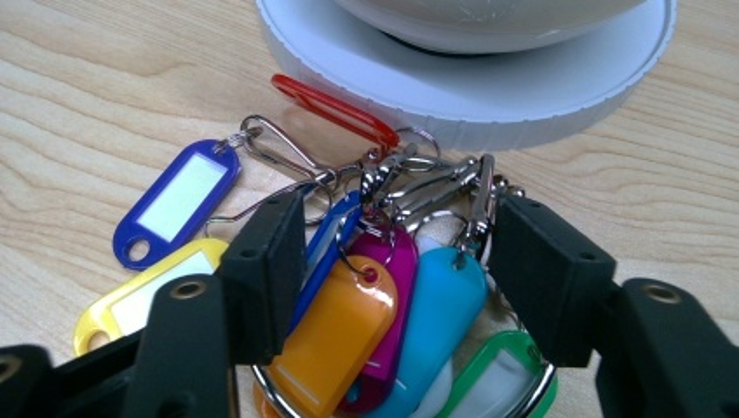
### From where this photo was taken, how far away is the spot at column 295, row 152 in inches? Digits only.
5.1

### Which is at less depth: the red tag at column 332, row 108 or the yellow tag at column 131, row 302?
yellow tag

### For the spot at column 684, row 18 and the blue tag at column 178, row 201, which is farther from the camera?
spot at column 684, row 18

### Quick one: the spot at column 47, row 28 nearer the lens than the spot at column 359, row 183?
no

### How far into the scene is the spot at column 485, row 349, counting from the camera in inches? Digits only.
3.8

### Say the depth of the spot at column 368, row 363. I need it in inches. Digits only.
3.6

